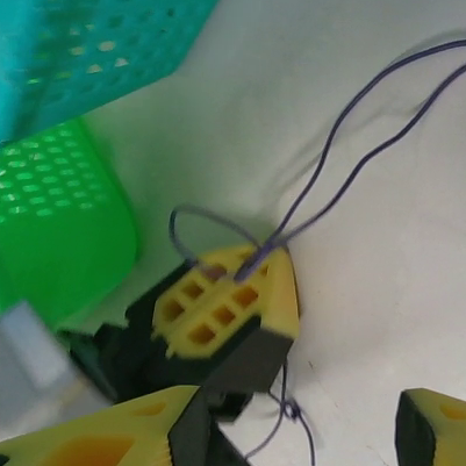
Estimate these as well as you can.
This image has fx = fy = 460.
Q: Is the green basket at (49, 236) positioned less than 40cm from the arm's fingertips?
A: Yes
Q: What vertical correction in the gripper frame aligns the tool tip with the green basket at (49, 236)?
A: 2.2cm down
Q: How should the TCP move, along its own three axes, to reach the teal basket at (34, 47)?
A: 6.3cm left, 6.6cm up, 4.6cm forward
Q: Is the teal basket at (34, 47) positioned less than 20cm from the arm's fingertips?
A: Yes
